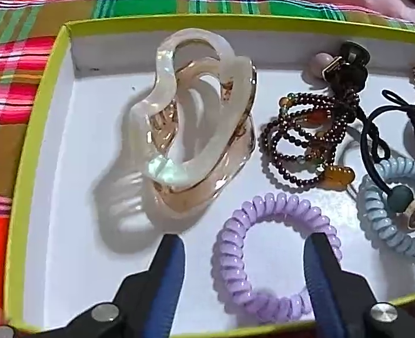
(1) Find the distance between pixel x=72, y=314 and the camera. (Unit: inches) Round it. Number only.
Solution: 5
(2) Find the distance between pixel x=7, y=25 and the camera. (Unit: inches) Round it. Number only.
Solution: 8
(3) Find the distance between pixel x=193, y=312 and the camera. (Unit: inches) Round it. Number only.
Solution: 5
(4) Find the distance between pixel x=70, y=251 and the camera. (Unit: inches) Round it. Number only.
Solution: 6
